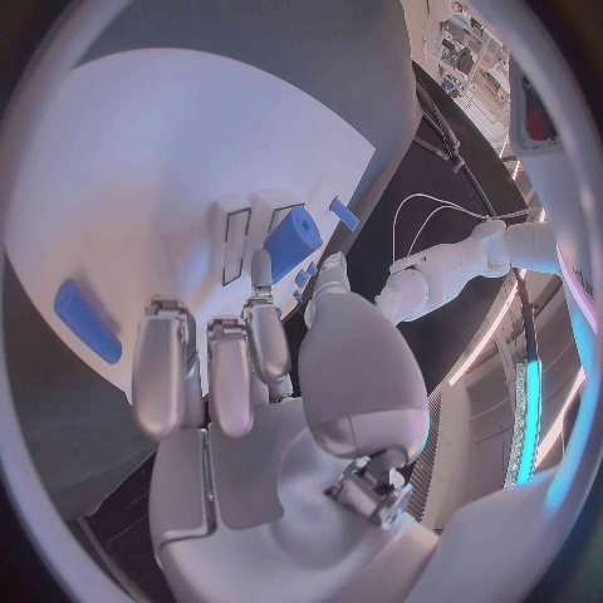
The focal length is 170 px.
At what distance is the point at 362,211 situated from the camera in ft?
1.512

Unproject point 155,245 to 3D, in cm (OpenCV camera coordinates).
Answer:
(-7.4, -2.4, 7.0)

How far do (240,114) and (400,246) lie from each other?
2.401 feet

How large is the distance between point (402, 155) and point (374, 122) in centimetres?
41.0

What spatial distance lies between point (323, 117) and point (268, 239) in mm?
92

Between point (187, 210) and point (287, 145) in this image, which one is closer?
point (187, 210)

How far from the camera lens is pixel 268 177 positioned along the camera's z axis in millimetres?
108

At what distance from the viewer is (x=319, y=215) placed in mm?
215

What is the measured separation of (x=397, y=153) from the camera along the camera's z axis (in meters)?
0.359

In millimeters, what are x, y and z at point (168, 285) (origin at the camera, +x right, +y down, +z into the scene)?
(-83, -8, 93)

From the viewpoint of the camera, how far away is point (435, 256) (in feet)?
0.894

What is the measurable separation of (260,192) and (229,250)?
0.040 m

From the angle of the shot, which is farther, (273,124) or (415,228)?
(415,228)

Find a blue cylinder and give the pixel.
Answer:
(292,243)

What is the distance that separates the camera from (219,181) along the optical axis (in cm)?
8.1

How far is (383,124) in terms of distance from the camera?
0.186 m

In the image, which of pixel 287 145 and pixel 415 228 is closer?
pixel 287 145

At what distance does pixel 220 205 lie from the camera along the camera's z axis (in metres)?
0.089
